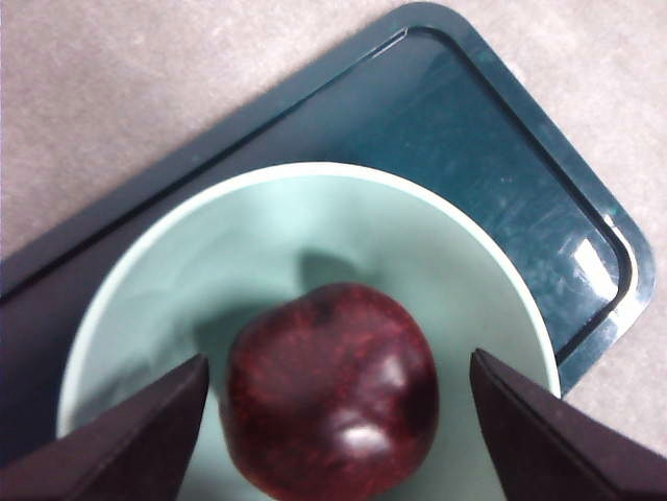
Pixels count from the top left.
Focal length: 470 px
<question>Estimate the camera's range to the spot at pixel (x=585, y=385). A rough figure will do. Don't use digits.</question>
<answer>one hundred ninety-one millimetres</answer>
<question>Estimate the camera's range to the spot at pixel (x=239, y=141). A rough figure will do. Don't use digits.</question>
<answer>one hundred eighty millimetres</answer>
<question>Estimate the camera's range to the spot at pixel (x=286, y=69). A rough figure will do. Don't use digits.</question>
<answer>one hundred ninety-four millimetres</answer>
<question>Estimate the camera's range to the spot at pixel (x=590, y=160). A rough figure will do. Don't use digits.</question>
<answer>two hundred twelve millimetres</answer>
<question>Estimate the camera's range to the spot at pixel (x=191, y=157). A rough figure will do. Don't use digits.</question>
<answer>one hundred seventy-five millimetres</answer>
<question>Estimate the camera's range to the spot at pixel (x=471, y=251). A rough figure will do. Don't use digits.</question>
<answer>one hundred thirty-three millimetres</answer>
